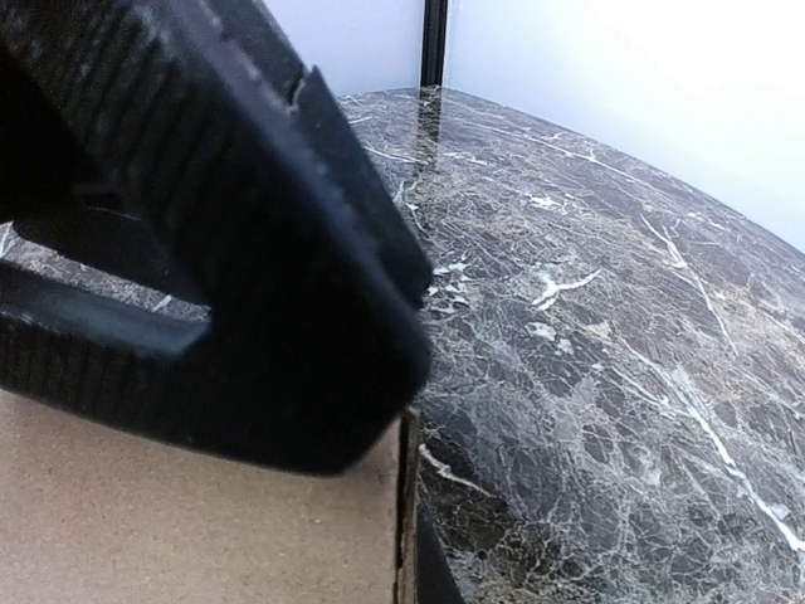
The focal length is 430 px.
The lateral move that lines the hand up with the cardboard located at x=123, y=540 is 66 millimetres left.
